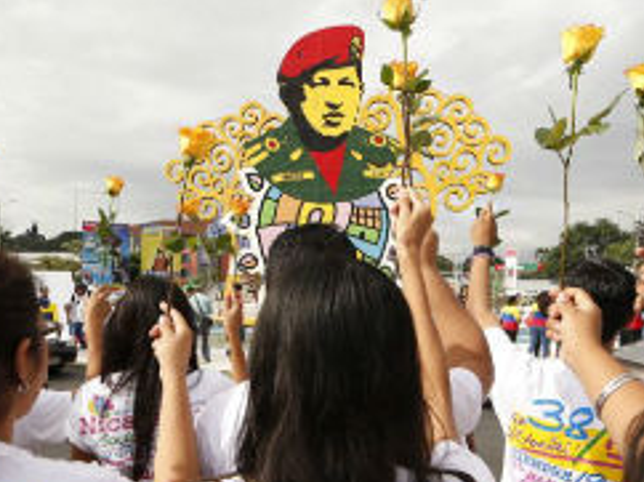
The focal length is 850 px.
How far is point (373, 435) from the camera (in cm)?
100.9
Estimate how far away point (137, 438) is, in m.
1.964
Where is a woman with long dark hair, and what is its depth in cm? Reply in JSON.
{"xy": [131, 379], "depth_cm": 197.3}
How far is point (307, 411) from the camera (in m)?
1.002
